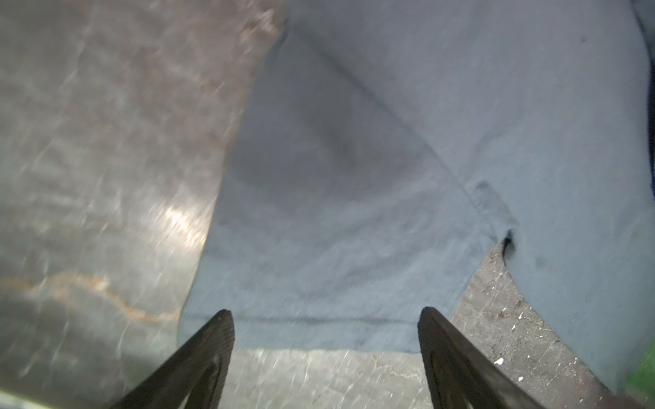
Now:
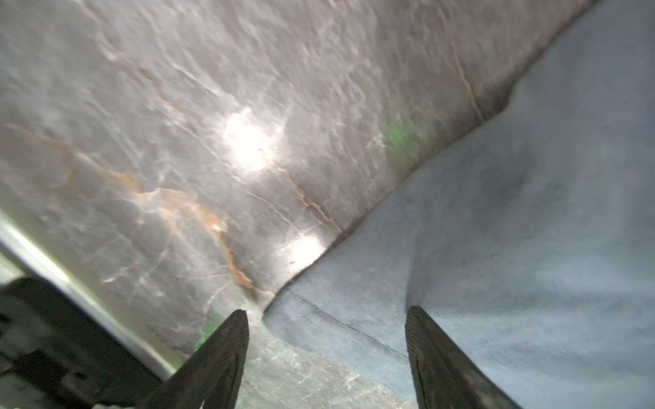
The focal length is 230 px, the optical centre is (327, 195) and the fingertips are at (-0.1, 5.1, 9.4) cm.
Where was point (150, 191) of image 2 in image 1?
[40, 282]
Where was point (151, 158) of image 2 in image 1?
[33, 260]
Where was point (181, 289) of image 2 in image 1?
[91, 348]
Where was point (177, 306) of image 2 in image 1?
[93, 364]
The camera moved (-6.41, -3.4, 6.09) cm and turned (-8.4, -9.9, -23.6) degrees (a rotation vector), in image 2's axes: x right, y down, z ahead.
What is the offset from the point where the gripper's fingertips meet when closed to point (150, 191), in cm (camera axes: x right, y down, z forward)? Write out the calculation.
Same point in image 1: (40, 282)
Lens distortion: small, but non-square pixels can throw off triangulation
Depth by eye ~ 8.4 cm
Right of the camera = (x - centre x) * depth / focal length = (150 - 327) * 8.4 / 230 = -6.5 cm
Down from the camera = (y - centre y) * depth / focal length = (191 - 195) * 8.4 / 230 = -0.1 cm
Offset = (right, down, depth) - fingertips = (-6.5, -0.1, 8.4) - (-0.1, 5.1, 9.4) = (-6.4, -5.2, -1.0) cm
Between the fingers? no
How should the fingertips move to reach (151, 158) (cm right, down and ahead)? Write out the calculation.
Same point in image 1: (33, 260)
Lens distortion: small, but non-square pixels can throw off triangulation
Depth by eye ~ 8.0 cm
Right of the camera = (x - centre x) * depth / focal length = (151 - 327) * 8.0 / 230 = -6.1 cm
Down from the camera = (y - centre y) * depth / focal length = (158 - 195) * 8.0 / 230 = -1.3 cm
Offset = (right, down, depth) - fingertips = (-6.1, -1.3, 8.0) - (-0.1, 5.1, 9.4) = (-6.0, -6.4, -1.4) cm
Between the fingers? no
